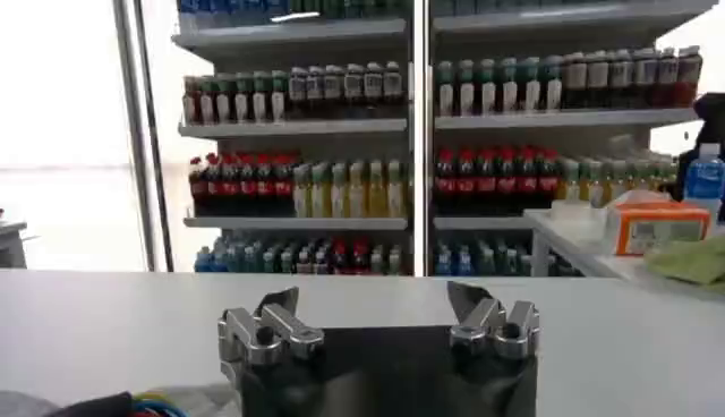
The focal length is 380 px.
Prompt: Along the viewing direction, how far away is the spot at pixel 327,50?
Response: Approx. 152.4 cm

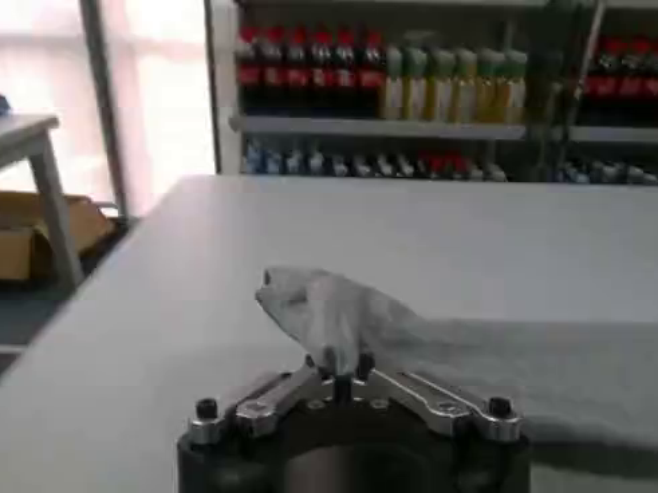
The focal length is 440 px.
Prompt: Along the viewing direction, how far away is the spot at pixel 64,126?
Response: Approx. 195.9 cm

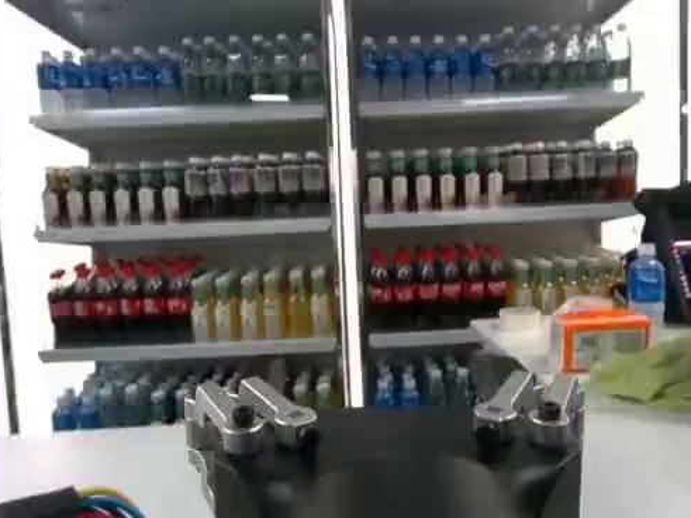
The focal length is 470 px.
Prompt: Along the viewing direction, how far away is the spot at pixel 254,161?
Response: Approx. 146.0 cm

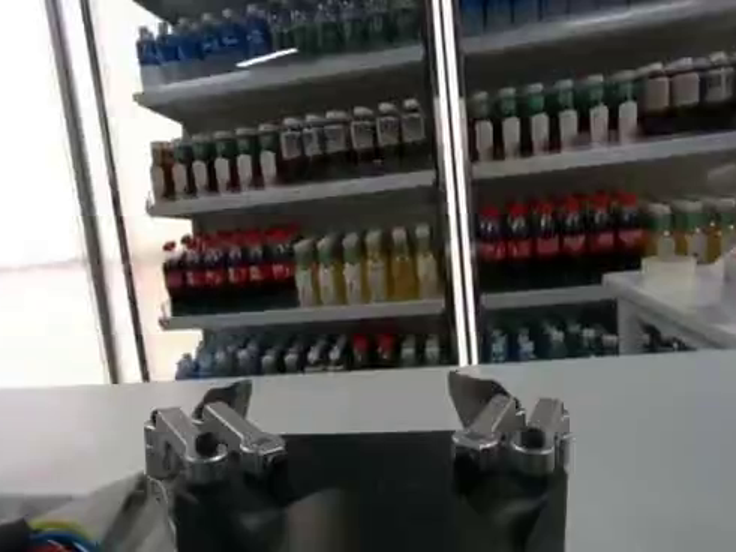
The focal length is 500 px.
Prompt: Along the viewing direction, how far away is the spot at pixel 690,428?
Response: Approx. 45.9 cm

